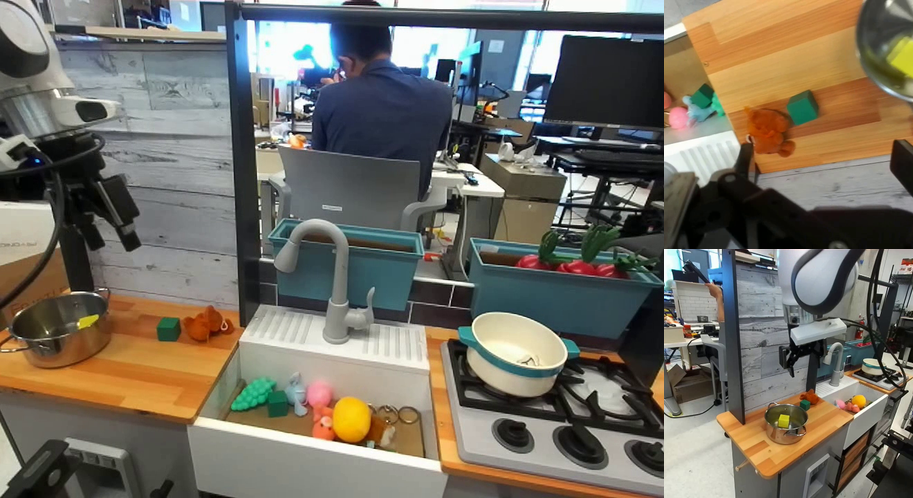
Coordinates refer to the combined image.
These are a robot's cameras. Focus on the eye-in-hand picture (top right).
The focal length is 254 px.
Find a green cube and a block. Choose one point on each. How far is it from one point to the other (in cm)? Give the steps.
Green cube: at (803, 106), depth ≈ 29.6 cm
Block: at (911, 57), depth ≈ 24.2 cm
Offset across the image ≈ 10.8 cm
Depth offset = 29.6 − 24.2 = 5.4 cm
Distance = √(offset across the image² + depth offset²) = √(10.8² + 5.4²) = 12.1 cm
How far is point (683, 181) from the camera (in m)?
0.11
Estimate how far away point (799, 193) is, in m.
0.32
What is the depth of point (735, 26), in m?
0.30
